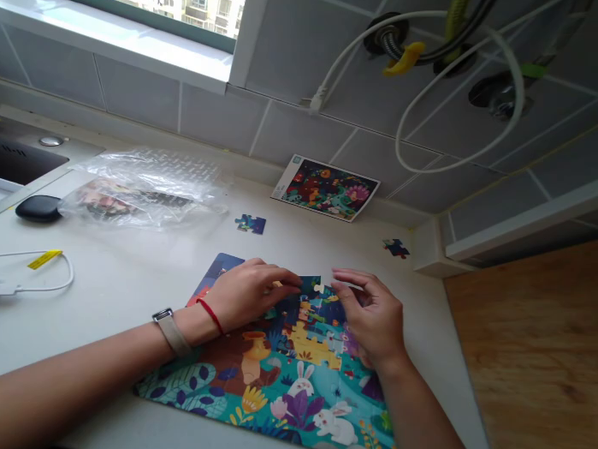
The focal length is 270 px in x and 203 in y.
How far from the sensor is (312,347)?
1.212 feet

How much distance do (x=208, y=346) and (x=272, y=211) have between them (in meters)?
0.310

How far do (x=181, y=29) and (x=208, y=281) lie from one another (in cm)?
56.4

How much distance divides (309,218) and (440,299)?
0.300m

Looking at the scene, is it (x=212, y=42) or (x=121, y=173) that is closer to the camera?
(x=121, y=173)

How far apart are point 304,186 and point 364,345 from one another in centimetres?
34.7

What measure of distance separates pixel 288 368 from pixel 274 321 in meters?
0.069

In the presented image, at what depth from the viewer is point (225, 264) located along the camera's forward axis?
1.298 feet

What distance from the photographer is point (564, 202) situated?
1.253ft

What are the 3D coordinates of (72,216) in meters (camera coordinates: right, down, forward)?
(-0.344, -0.016, 0.359)

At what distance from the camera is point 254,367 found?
0.324m

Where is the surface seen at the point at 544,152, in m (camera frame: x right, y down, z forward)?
(0.357, -0.141, 0.441)

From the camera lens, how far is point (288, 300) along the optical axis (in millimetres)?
397

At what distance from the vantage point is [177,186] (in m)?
0.394

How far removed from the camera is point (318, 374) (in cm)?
34.9

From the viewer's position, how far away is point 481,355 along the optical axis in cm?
43.4

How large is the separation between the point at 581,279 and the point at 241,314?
1.387 feet

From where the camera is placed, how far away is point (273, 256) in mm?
440

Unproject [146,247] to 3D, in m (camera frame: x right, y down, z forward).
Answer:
(-0.232, 0.047, 0.376)
